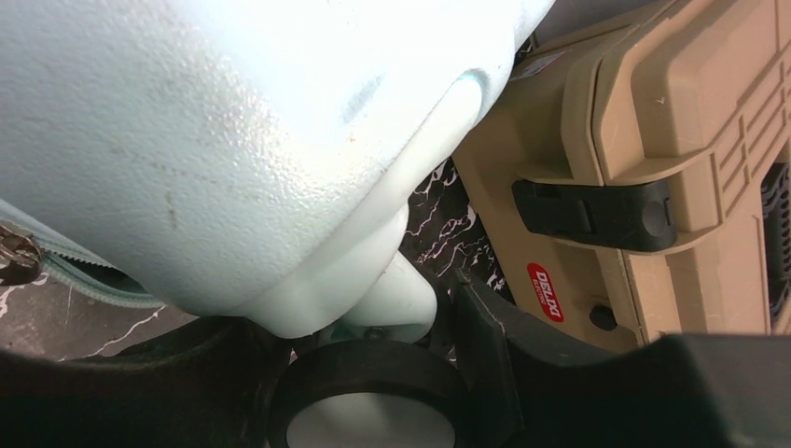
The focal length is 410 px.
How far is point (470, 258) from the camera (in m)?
0.44
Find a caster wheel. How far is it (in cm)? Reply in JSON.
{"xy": [369, 392], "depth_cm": 9.4}
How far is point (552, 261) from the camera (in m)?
0.37
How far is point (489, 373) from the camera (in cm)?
8.7
